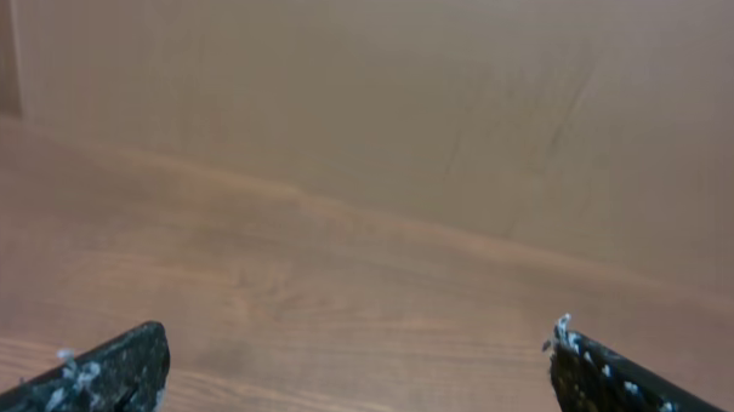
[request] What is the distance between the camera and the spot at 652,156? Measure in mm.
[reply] 633 millimeters
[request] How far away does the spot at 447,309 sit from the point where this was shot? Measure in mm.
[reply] 479 millimeters
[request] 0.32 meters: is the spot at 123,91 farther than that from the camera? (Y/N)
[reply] Y
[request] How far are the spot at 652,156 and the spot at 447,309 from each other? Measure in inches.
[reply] 17.6 inches
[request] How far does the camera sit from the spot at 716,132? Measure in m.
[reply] 0.613 meters
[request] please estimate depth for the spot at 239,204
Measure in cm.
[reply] 56.3 centimeters
